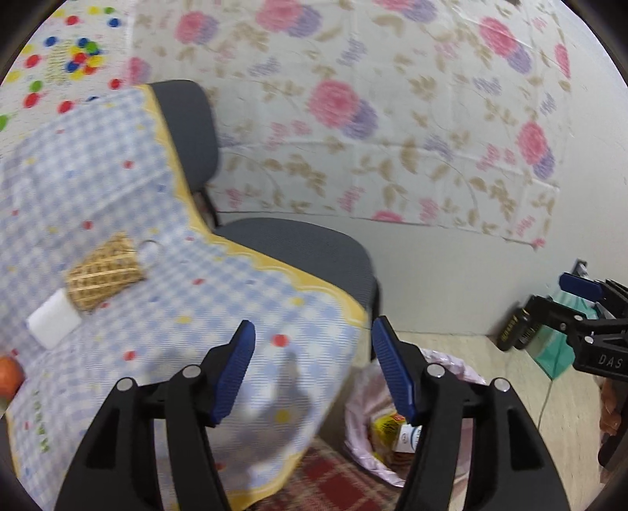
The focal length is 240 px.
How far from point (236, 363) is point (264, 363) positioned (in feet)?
0.431

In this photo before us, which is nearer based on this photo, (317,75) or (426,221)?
(317,75)

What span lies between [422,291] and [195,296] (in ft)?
2.002

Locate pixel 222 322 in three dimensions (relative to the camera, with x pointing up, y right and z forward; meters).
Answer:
(-0.064, -0.101, 0.252)

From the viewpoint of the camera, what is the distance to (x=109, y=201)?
0.965 feet

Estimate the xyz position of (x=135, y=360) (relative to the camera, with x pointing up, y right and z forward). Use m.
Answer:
(-0.103, -0.192, 0.195)

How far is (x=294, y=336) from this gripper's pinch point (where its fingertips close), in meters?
0.112

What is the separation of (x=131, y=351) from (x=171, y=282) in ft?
0.460

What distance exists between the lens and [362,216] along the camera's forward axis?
576 mm

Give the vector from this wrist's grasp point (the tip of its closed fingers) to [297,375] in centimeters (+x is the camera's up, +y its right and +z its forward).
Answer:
(-6.6, -1.4, 7.6)

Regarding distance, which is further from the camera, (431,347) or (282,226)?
(431,347)

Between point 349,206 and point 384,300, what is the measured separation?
1.037 feet

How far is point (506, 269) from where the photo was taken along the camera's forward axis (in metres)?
0.549

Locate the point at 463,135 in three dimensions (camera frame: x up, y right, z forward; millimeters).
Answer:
(286, 331, 398)

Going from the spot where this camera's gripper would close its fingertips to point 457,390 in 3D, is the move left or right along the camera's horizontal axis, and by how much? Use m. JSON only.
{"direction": "right", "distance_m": 0.047}

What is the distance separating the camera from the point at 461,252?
562 millimetres

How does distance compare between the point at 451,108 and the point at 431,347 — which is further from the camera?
the point at 431,347

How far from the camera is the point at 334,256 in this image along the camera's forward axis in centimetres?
34.4

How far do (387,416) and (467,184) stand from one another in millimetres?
556

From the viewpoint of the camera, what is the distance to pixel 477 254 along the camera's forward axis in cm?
55.3

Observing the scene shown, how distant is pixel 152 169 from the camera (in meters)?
0.349

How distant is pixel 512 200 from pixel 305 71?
58.0 cm

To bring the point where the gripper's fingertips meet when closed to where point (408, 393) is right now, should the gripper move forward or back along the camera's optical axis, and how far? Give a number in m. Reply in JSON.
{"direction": "back", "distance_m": 0.064}

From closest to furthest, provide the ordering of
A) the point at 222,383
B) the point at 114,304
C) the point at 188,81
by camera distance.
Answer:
1. the point at 222,383
2. the point at 114,304
3. the point at 188,81

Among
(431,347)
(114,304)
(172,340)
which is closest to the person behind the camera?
(172,340)

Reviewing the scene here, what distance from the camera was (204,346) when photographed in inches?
8.77

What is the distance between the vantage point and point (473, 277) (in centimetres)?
59.6
